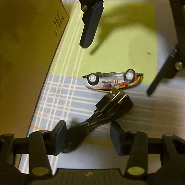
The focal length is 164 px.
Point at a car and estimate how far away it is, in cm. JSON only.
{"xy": [112, 81], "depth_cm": 17.2}
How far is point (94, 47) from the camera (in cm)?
22.5
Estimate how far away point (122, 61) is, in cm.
20.6
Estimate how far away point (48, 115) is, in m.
0.20
